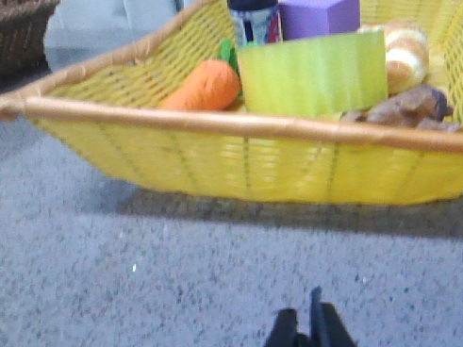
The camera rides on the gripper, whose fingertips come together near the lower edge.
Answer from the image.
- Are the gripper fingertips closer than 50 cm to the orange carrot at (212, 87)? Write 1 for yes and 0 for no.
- 1
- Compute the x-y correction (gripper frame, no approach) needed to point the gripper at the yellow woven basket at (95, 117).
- Aligning the claw with the yellow woven basket at (95, 117) in the end effector's frame takes 10.7 cm left and 3.4 cm up.
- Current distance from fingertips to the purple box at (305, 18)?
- Roughly 41.6 cm.
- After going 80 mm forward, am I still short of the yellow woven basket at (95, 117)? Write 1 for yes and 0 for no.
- 1
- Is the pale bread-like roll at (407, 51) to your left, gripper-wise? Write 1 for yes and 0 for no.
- 0
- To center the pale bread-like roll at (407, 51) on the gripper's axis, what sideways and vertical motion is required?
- Move the gripper 8.8 cm right and 6.2 cm up.
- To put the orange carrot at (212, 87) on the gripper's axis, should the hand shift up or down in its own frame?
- For pointing at the orange carrot at (212, 87), the required vertical shift in the end effector's frame is up.
